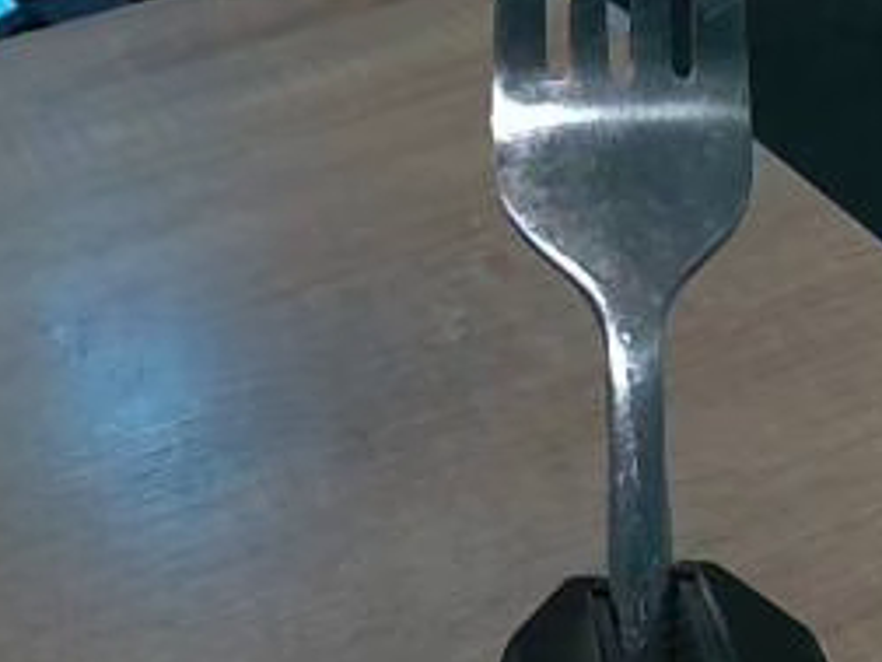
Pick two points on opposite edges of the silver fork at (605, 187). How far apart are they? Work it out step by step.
Real size ≈ 2.2 cm
Opposite edges: (498, 187), (747, 187)
Size in the image = 747 - 498 = 249 px
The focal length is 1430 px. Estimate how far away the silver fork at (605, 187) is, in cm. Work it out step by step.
Depth = focal length · real size / size in the image = 1430 · 2.2 / 249 = 12.6 cm
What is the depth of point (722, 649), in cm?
9.1
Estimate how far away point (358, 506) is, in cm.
28.4
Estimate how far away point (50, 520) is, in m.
0.294
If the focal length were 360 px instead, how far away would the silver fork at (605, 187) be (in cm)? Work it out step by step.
Depth = focal length · real size / size in the image = 360 · 2.2 / 249 = 3.2 cm
